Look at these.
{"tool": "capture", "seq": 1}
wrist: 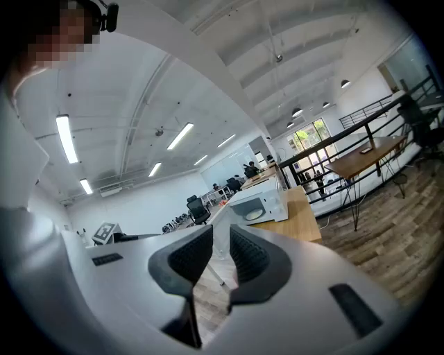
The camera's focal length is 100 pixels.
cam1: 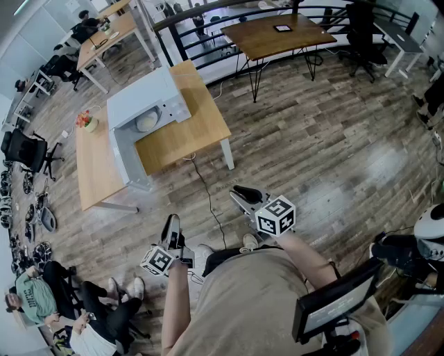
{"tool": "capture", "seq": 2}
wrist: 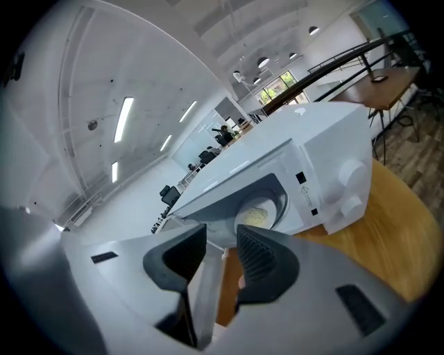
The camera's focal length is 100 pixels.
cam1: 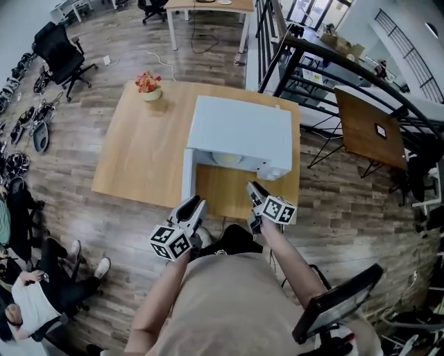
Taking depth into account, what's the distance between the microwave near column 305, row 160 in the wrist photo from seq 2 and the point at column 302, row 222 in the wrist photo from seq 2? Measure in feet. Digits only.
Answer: 0.6
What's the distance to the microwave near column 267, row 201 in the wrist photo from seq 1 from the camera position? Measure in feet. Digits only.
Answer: 2.1
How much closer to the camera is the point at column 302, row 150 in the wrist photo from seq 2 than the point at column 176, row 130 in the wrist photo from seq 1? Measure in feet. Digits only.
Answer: 10.9
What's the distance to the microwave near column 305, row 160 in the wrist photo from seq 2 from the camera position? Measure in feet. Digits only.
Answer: 0.3
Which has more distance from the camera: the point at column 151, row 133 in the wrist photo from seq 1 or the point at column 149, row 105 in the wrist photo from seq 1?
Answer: point at column 151, row 133 in the wrist photo from seq 1
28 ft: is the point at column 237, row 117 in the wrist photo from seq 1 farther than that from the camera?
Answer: Nope
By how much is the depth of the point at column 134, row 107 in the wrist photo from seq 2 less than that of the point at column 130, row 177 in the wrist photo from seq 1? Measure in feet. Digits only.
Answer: 5.3
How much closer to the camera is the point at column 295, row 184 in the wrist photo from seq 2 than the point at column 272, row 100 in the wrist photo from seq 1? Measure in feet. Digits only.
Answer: 11.8
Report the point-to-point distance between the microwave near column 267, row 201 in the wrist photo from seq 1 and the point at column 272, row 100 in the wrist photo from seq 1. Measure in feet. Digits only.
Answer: 16.5
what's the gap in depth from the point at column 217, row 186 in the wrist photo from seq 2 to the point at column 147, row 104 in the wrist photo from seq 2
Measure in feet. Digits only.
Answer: 7.4
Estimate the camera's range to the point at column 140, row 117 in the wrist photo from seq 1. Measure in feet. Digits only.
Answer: 6.4
